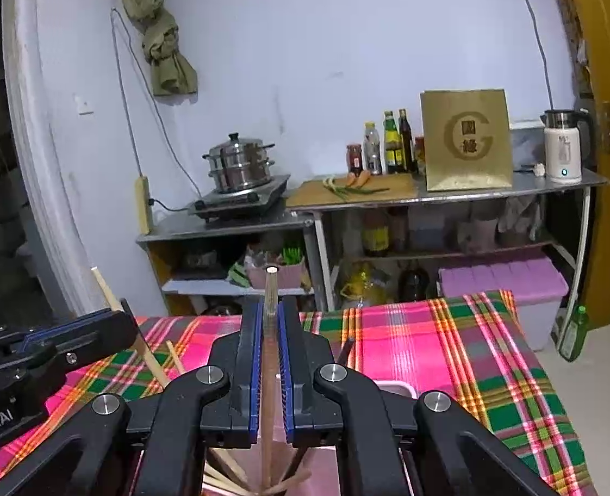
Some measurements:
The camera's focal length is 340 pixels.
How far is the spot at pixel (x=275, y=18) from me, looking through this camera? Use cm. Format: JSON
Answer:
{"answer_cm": 123.9}
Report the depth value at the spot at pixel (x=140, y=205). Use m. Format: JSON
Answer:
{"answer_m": 1.236}
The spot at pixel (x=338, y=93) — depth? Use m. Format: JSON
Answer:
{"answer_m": 1.333}
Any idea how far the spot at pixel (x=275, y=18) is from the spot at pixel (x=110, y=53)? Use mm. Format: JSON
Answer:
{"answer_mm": 742}
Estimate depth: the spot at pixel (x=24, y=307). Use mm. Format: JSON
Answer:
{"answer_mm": 2133}
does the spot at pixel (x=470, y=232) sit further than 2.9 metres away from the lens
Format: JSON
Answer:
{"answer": false}
